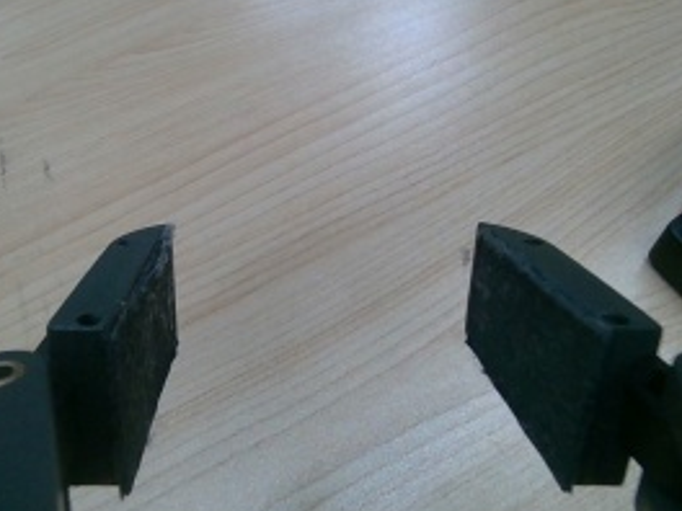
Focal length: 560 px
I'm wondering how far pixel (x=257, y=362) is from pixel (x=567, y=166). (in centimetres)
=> 13.5 centimetres.
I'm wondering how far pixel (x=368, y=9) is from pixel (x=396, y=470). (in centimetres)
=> 23.1 centimetres.
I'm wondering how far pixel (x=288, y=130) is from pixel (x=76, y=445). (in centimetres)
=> 19.3 centimetres.
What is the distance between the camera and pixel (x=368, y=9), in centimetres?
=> 29.4 centimetres.
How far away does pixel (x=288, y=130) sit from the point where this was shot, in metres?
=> 0.246 metres.
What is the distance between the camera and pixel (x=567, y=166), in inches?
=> 8.6 inches.
